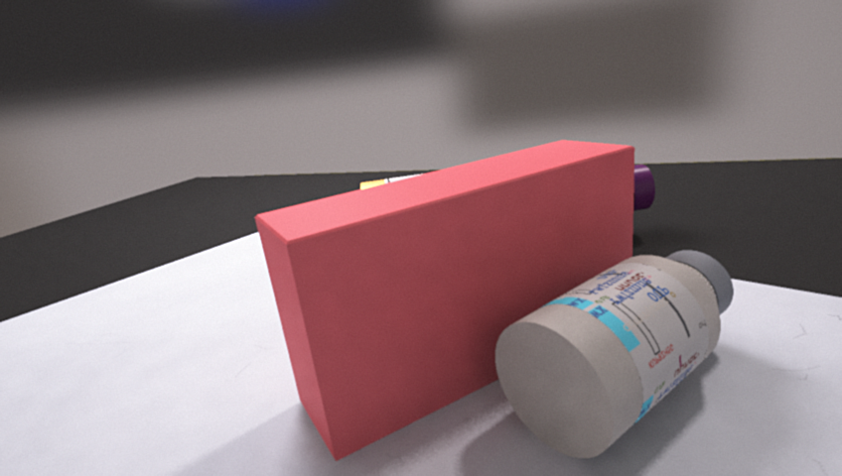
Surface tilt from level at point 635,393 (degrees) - 81°
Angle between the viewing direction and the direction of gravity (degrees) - 71°
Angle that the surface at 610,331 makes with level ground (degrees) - 34°
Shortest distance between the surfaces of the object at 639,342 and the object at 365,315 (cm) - 0.7 centimeters
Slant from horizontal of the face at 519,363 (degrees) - 90°
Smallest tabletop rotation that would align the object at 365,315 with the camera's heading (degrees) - 62°
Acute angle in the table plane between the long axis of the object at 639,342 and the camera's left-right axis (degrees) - 38°
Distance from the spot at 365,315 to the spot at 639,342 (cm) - 8.4 centimeters
